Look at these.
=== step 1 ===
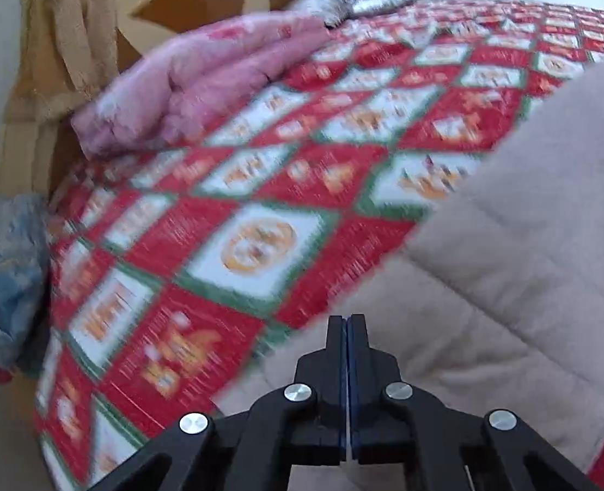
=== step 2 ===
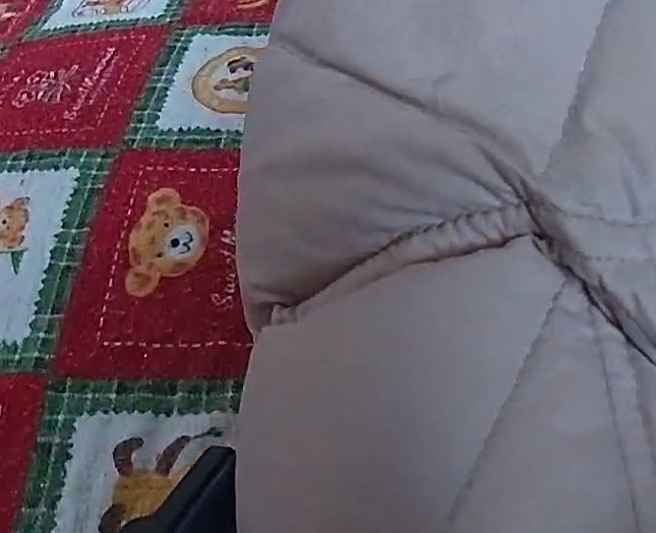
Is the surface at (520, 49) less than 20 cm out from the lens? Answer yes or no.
Yes.
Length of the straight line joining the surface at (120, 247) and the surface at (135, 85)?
9.7 cm.
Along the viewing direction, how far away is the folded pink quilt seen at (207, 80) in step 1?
51.1 cm.
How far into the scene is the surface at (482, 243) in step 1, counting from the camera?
14.4 cm.
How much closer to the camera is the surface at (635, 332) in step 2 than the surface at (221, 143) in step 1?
32.4 cm.
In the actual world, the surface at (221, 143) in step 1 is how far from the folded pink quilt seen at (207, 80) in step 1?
18.6 cm.
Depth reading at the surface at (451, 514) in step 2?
8.8 cm.
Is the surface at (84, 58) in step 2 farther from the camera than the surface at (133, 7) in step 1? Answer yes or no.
No.
